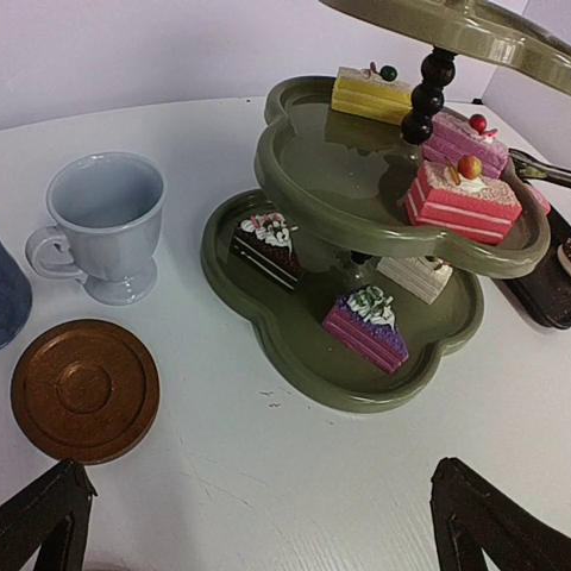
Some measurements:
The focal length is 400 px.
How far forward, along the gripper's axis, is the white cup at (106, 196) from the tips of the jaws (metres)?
0.236 metres
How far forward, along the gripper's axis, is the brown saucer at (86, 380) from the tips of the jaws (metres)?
0.146 metres
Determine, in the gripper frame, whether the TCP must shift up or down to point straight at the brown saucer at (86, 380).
down
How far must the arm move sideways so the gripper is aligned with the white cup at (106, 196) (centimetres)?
12.5 centimetres left
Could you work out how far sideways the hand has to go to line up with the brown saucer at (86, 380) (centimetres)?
12.7 centimetres left
